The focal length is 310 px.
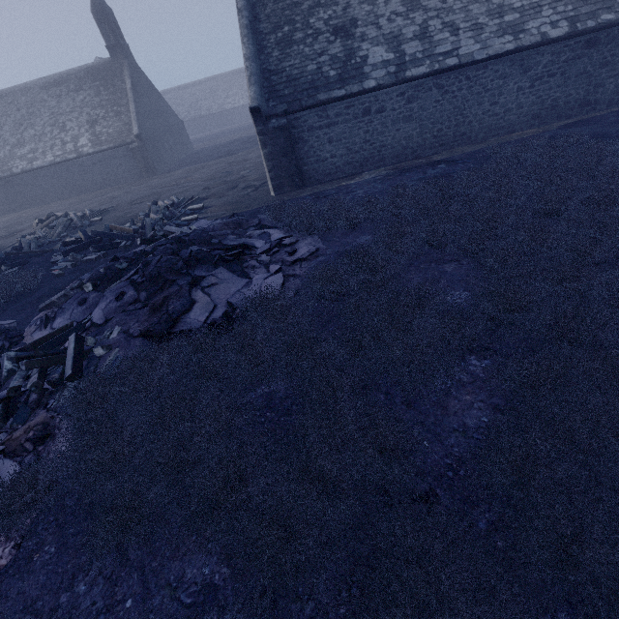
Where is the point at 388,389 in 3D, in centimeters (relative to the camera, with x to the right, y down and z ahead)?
(107, 108, 420)

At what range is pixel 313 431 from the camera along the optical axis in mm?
3621

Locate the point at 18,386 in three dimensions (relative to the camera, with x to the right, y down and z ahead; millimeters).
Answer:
(-5007, 1325, 5332)

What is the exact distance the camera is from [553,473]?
9.00ft

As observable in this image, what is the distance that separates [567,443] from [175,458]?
4.27 m

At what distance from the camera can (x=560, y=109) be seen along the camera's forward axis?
12484 millimetres

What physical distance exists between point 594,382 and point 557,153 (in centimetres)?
860

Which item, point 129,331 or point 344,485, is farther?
point 129,331

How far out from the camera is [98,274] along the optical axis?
8.36 m

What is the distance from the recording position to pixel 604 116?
12.0 metres

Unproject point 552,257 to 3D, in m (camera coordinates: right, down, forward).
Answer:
(4.21, -0.90, 5.36)

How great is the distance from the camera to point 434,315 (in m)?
4.70

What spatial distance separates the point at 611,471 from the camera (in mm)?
2654

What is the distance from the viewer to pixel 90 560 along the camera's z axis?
3.30 meters

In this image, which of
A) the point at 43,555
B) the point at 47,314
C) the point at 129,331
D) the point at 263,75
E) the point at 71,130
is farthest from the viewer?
the point at 71,130

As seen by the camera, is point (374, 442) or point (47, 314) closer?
point (374, 442)

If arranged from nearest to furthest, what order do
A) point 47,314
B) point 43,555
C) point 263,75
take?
point 43,555 < point 47,314 < point 263,75

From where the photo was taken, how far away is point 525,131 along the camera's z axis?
502 inches

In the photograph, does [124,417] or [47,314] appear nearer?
[124,417]

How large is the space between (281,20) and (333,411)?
612 inches

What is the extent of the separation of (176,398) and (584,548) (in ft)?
13.8

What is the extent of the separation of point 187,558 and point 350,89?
13886 millimetres

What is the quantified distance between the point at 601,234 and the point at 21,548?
948 cm
